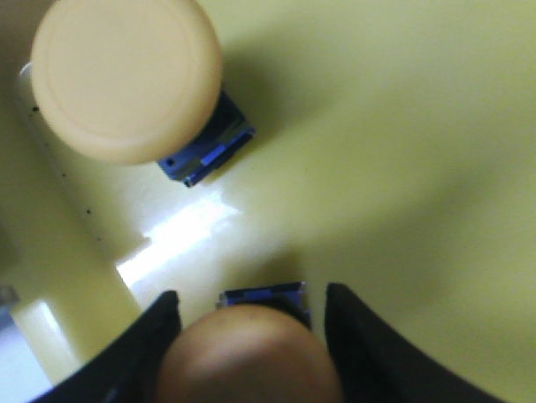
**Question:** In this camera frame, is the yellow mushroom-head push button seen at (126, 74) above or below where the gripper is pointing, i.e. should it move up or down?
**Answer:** Up

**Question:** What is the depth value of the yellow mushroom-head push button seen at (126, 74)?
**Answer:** 9.3 centimetres

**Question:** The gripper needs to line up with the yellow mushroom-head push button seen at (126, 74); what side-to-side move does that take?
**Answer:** Left 2.9 centimetres

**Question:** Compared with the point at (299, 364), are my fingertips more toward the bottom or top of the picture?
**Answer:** Top

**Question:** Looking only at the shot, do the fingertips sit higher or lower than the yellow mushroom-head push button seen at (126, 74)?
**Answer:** Lower

